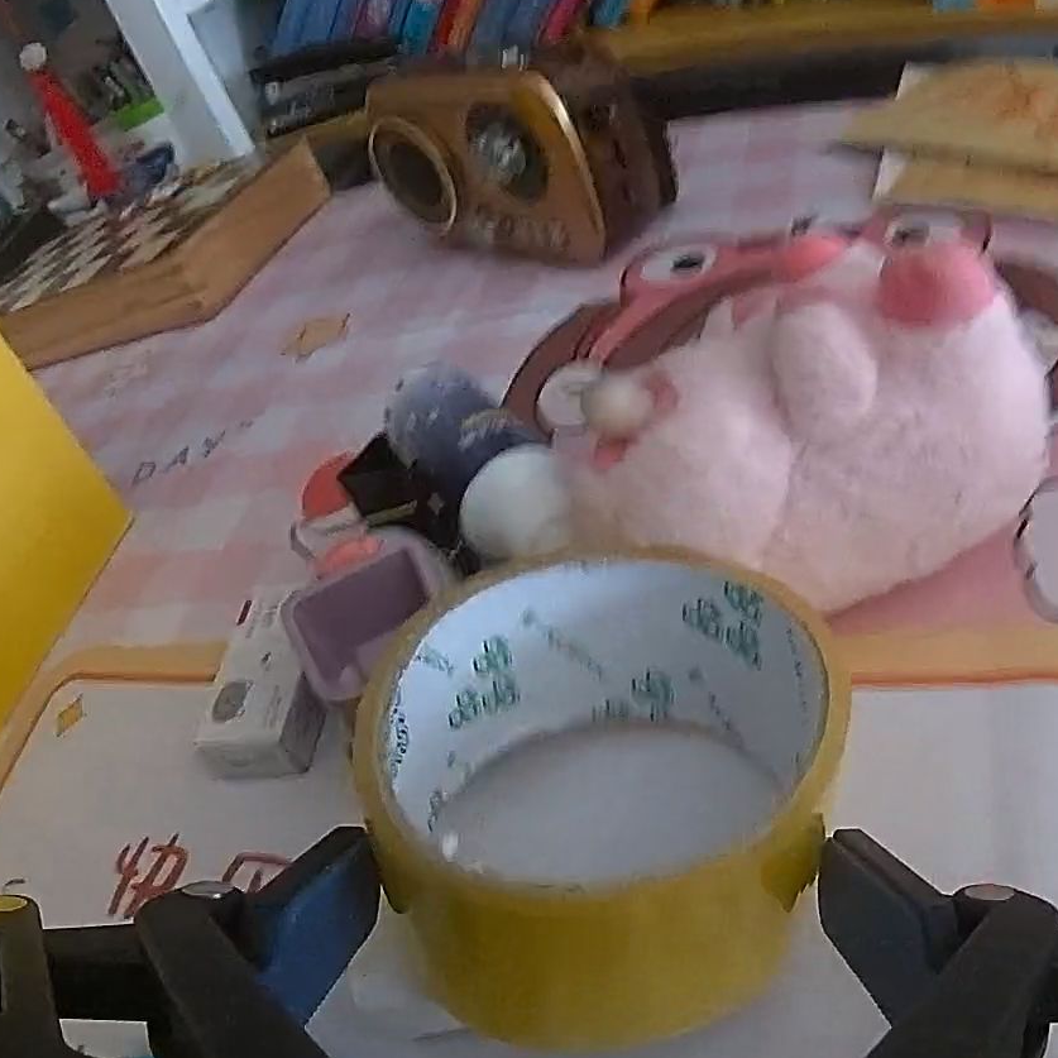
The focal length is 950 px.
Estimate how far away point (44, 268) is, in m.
0.54
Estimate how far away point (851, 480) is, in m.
0.18
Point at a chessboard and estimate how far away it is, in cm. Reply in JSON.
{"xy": [162, 263], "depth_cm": 44.1}
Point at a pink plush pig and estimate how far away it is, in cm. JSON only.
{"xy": [851, 422], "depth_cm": 17.4}
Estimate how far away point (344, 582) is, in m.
0.21
